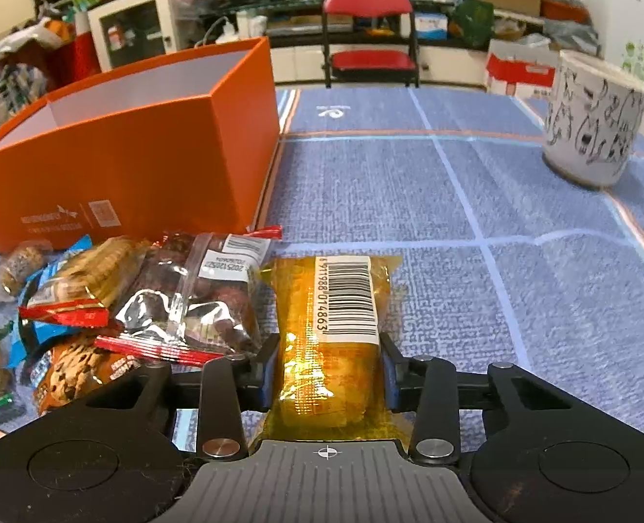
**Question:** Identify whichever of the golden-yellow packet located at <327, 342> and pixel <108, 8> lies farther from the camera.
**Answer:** Pixel <108, 8>

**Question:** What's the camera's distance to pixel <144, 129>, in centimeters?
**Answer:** 17.6 cm

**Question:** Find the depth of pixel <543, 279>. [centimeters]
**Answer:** 19.8 cm

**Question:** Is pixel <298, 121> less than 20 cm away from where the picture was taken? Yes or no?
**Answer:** No

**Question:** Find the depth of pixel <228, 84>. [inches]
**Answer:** 7.5 in

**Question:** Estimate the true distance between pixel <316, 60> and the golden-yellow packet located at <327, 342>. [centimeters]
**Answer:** 144.8 cm

